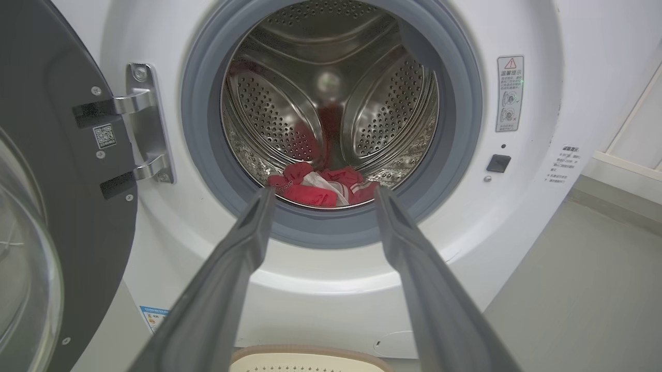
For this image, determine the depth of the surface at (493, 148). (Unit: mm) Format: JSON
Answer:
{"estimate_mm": 297}
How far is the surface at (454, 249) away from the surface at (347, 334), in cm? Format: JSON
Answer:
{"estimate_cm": 26.0}
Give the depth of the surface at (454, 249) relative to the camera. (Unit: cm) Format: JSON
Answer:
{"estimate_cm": 36.4}
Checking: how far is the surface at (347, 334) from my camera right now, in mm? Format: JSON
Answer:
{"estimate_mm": 468}
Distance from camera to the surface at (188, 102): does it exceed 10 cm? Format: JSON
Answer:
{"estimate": true}
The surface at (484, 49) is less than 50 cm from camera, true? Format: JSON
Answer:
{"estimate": true}
